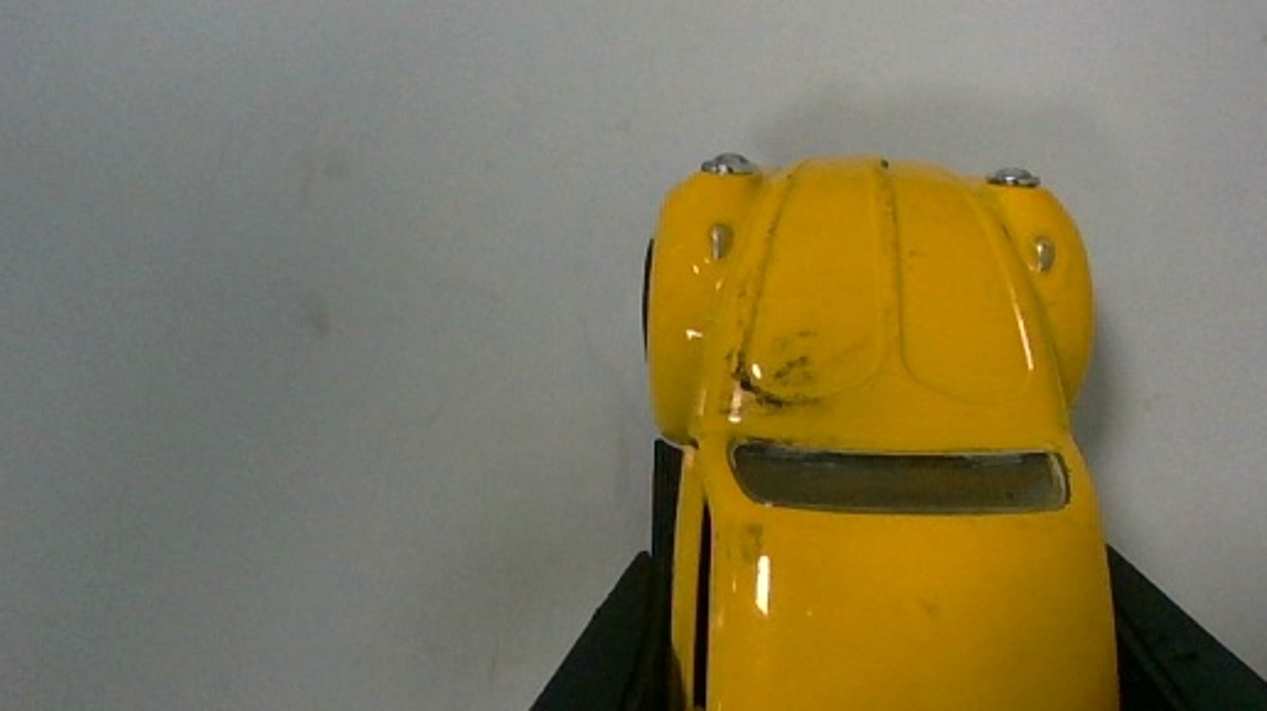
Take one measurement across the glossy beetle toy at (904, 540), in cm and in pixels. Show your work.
Actual span: about 3.6 cm
Edges: (676, 542), (1101, 540)
Span in pixels = sqrt((1101 - 676)^2 + (542 - 540)^2) = 425 px
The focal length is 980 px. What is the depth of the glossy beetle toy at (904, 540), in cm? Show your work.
Distance = focal length * actual span / span in pixels = 980 * 3.6 / 425 = 8.3 cm
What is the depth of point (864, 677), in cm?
7.5
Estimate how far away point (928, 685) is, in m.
0.075
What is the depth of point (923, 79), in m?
0.143
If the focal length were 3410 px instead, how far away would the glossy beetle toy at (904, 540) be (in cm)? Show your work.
Distance = focal length * actual span / span in pixels = 3410 * 3.6 / 425 = 28.9 cm
